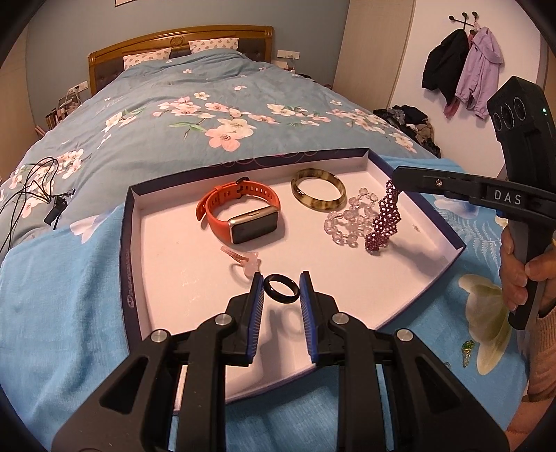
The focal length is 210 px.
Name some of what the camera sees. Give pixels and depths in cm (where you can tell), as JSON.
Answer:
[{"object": "light blue towel", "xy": [62, 313]}, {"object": "short chain", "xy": [243, 260]}, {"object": "black ring", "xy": [281, 288]}, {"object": "bed", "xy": [173, 114], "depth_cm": 42.8}, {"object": "purple beaded bracelet", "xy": [384, 219]}, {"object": "tray", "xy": [347, 278], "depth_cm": 16.5}]

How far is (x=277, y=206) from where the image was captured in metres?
0.180

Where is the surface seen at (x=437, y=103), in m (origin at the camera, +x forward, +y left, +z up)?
(1.127, -1.229, 0.945)

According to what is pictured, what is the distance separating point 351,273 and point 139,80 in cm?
161.4

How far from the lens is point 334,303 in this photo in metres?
0.092

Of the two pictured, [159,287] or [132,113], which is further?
[132,113]

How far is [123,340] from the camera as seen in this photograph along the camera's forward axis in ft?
0.334

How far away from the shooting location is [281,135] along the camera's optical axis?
1.515ft

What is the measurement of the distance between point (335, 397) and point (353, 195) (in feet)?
0.680

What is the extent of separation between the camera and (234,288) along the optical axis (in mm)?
148

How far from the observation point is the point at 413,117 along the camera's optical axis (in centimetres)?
126.5

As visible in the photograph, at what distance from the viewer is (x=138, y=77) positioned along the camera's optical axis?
0.998 metres

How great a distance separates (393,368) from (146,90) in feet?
3.432

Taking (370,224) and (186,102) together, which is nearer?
(370,224)

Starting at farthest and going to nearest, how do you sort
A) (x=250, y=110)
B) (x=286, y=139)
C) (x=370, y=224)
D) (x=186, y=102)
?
(x=250, y=110) > (x=186, y=102) > (x=286, y=139) > (x=370, y=224)

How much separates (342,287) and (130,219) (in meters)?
0.185

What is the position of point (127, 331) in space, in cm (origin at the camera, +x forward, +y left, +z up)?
(8.6, 8.6, -6.0)

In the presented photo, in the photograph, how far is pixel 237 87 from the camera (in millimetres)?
864
